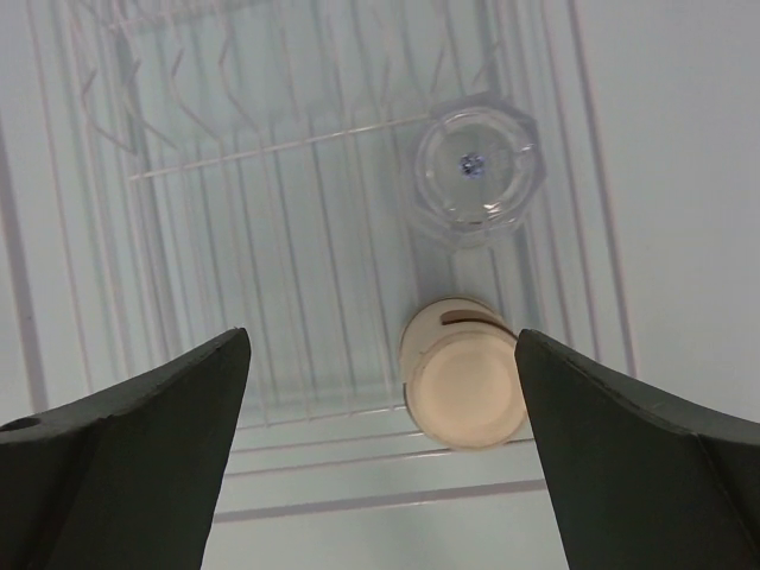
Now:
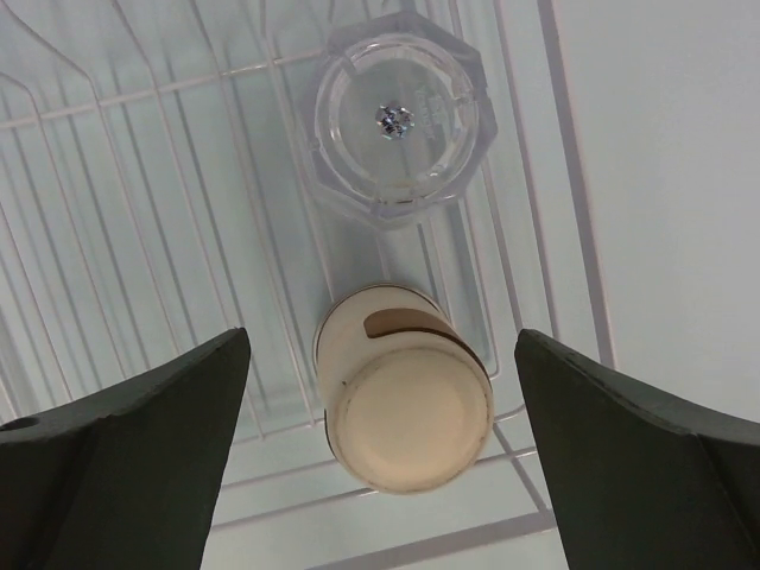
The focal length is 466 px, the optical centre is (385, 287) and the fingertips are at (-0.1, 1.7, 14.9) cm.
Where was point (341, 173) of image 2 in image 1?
[432, 201]
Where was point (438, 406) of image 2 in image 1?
[492, 381]
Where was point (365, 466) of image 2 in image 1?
[430, 421]
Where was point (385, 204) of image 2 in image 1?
[462, 223]
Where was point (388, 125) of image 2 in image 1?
[467, 168]
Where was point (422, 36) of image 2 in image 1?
[496, 109]
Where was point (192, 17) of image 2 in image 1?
[332, 91]
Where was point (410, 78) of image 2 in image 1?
[486, 137]
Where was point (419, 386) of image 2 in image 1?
[478, 362]
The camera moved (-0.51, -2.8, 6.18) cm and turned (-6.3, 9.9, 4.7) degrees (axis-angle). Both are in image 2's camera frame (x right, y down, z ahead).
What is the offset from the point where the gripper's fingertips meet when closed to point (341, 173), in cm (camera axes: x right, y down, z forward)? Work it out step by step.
In image 1: (432, 201)
Lens distortion: small
Without the rotation = (432, 201) rotated by (6.3, -9.9, -4.7) degrees = (342, 146)
Disparity in y = 146 − 173 = -27 px
Pixels from centre = 146 − 287 = -141 px
Depth = (focal length × move down − pixels from centre × move ahead) / disparity = (466 × (-2.8) − (-141) × 6.18) / (-27) = (-1304.8 − (-871.38)) / (-27) = -433.42 / (-27) = 16.1 cm
Right of the camera = (x − centre x) × depth / focal length = (341 − 385) × 16.1 / 466 = -1.5 cm
Down from the camera = (y − centre y) × depth / focal length = (173 − 287) × 16.1 / 466 = -3.9 cm
Offset = (right, down, depth) − fingertips = (-1.5, -3.9, 16.1) − (-0.1, 1.7, 14.9) = (-1.4, -5.6, 1.2) cm
Is that point where the fingertips would close? no
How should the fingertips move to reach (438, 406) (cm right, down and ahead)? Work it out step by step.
In image 1: (492, 381)
Lens distortion: small
Without the rotation = (492, 381) rotated by (6.3, -9.9, -4.7) degrees = (414, 321)
Disparity in y = 321 − 406 = -85 px
Pixels from centre = 321 − 287 = 34 px
Depth = (focal length × move down − pixels from centre × move ahead) / disparity = (466 × (-2.8) − 34 × 6.18) / (-85) = (-1304.8 − 210.12) / (-85) = -1514.92 / (-85) = 17.8 cm
Right of the camera = (x − centre x) × depth / focal length = (438 − 385) × 17.8 / 466 = 2.0 cm
Down from the camera = (y − centre y) × depth / focal length = (406 − 287) × 17.8 / 466 = 4.5 cm
Offset = (right, down, depth) − fingertips = (2.0, 4.5, 17.8) − (-0.1, 1.7, 14.9) = (2.1, 2.8, 2.9) cm
Is that point where the fingertips would close? no
